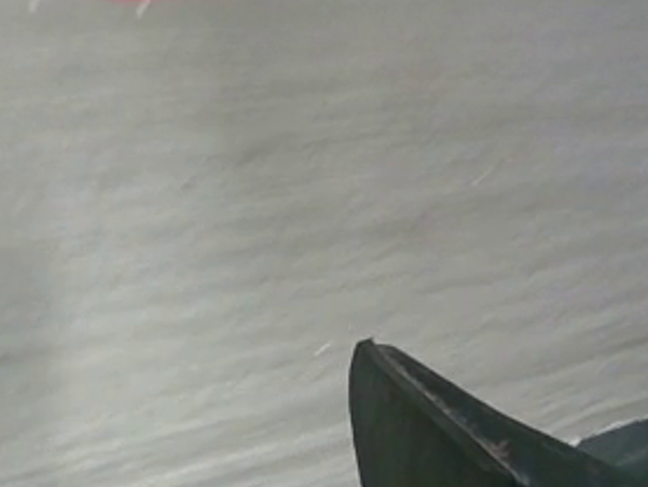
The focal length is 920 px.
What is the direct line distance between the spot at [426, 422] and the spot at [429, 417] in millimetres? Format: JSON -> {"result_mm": 1}
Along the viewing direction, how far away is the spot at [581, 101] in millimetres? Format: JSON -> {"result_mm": 385}
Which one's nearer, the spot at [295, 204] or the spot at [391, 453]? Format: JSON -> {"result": "spot at [391, 453]"}
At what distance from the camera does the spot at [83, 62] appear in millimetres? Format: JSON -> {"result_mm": 261}
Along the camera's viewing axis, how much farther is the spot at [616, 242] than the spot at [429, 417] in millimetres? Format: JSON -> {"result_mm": 284}
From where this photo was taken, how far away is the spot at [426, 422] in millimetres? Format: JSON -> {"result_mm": 113}
